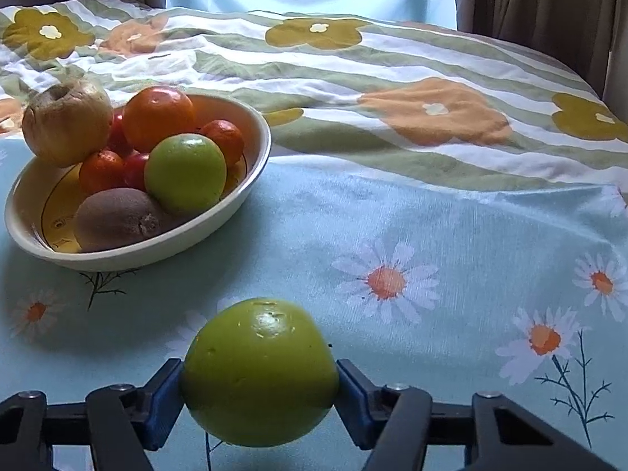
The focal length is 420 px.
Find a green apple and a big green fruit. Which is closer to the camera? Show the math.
Green apple: at (186, 170), depth ≈ 24.2 cm
Big green fruit: at (260, 372), depth ≈ 11.4 cm
Depths: 11.4 < 24.2
Closer: big green fruit
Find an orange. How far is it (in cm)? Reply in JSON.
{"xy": [158, 113], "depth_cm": 29.3}
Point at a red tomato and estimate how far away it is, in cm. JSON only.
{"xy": [101, 172], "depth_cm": 28.5}
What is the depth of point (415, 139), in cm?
61.1
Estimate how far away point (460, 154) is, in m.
0.583
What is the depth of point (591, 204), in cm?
24.3
